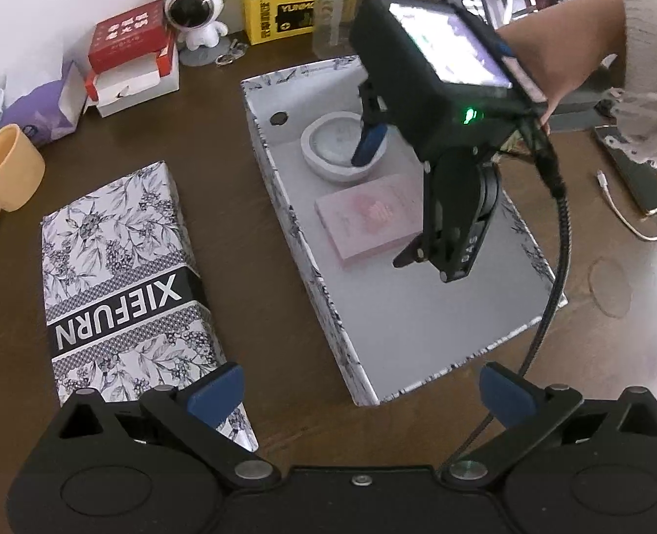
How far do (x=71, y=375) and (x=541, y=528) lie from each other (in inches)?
12.70

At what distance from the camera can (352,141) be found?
33.8 cm

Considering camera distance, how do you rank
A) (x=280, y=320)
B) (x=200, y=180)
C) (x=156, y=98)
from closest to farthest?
1. (x=280, y=320)
2. (x=200, y=180)
3. (x=156, y=98)

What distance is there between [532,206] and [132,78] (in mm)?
491

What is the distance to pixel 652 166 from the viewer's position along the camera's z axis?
400mm

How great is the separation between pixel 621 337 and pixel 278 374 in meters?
0.359

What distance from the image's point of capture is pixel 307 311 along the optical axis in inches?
11.95

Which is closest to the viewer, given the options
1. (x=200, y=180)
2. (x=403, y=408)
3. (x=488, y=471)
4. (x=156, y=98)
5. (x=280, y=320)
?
(x=488, y=471)

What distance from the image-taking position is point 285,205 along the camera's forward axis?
0.236 meters

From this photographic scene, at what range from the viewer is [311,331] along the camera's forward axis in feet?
0.974

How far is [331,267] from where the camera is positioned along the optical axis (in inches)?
12.33

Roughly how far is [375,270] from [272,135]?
16.7cm

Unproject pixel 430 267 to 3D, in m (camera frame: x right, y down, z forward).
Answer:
(0.091, 0.000, 0.317)

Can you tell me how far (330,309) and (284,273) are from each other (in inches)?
4.56

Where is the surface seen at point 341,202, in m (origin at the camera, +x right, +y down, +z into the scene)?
(0.011, -0.058, 0.322)

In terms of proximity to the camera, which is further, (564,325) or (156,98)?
(156,98)

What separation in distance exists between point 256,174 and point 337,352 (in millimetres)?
198

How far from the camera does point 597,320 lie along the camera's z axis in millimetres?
306

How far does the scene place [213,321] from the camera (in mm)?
297

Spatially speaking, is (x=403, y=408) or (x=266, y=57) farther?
(x=266, y=57)

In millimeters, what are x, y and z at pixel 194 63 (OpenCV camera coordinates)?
(-191, -280, 425)

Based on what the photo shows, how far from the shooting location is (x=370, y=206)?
0.321 meters

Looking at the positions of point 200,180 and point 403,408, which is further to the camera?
point 200,180
